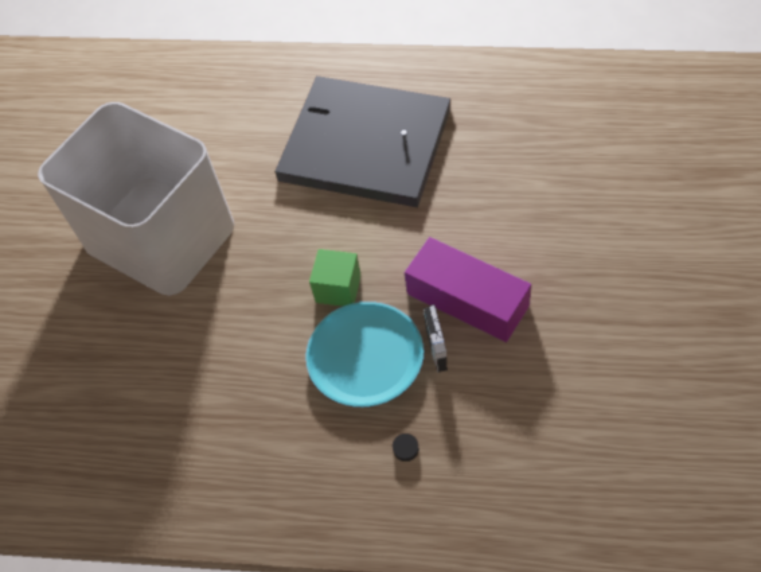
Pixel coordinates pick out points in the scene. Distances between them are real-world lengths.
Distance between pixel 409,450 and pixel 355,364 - 135 millimeters
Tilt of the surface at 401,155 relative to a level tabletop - 0 degrees
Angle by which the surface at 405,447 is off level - 0 degrees
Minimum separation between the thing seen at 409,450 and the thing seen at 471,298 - 165 millimeters
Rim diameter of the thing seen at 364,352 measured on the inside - 136 millimeters
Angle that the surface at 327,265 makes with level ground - 0 degrees
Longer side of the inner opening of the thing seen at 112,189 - 162 millimeters
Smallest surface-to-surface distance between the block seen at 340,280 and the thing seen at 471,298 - 63 millimeters
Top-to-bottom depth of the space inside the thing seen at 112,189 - 149 millimeters
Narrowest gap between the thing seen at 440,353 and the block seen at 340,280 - 97 millimeters
